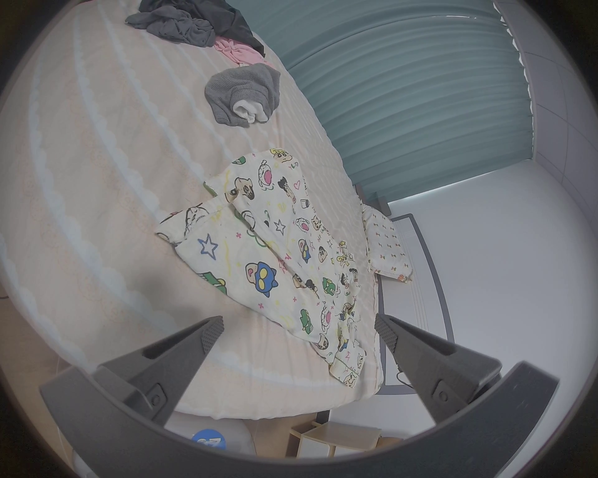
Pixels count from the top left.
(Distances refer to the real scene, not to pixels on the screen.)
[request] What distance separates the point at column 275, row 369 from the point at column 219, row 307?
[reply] around 130 mm
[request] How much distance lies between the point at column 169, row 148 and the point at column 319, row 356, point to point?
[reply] around 428 mm
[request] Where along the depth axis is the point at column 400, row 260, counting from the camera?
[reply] around 1039 mm
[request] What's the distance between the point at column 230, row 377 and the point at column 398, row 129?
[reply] around 1829 mm
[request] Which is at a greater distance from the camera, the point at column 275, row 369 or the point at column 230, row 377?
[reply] the point at column 275, row 369
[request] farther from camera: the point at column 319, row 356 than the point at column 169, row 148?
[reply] yes
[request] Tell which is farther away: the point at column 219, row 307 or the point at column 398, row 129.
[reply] the point at column 398, row 129
